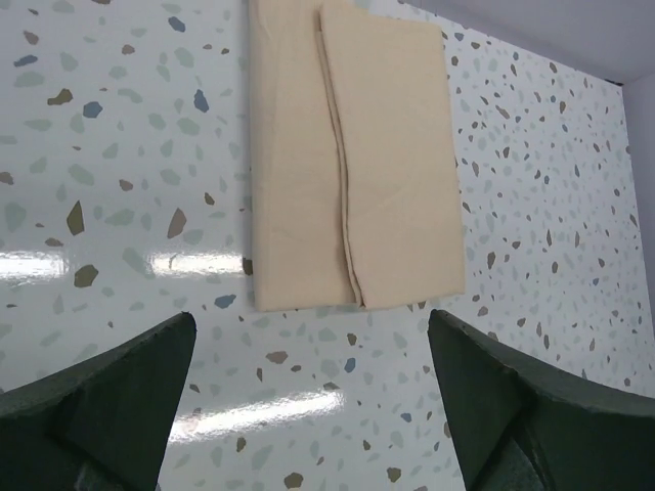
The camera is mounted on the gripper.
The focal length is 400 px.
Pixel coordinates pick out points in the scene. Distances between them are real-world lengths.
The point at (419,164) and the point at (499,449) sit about 38 centimeters from each other.
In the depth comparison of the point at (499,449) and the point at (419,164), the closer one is the point at (499,449).
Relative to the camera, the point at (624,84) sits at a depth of 78 centimeters.
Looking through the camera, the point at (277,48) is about 37 centimeters away.
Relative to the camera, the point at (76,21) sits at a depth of 32 centimeters.
